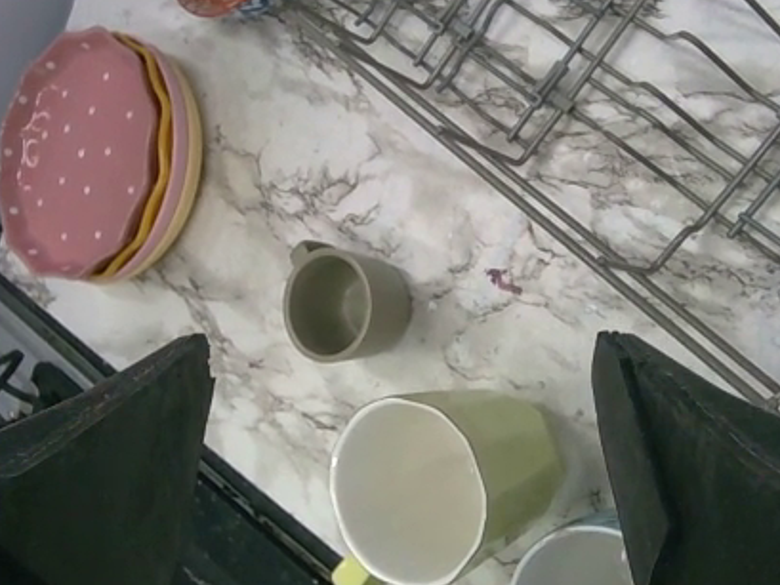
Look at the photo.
Suppose the lens faces south horizontally: is the dish rack at (x=719, y=25) more to the east or west of the image centre? west
Would swinging the camera right bring the dish rack at (x=719, y=25) closer to the middle of the image? yes
Turn the image a quarter turn anticlockwise: which of the pale yellow mug at (x=439, y=475) or the grey-beige mug at (x=346, y=298) is then nearer the left-hand edge? the grey-beige mug
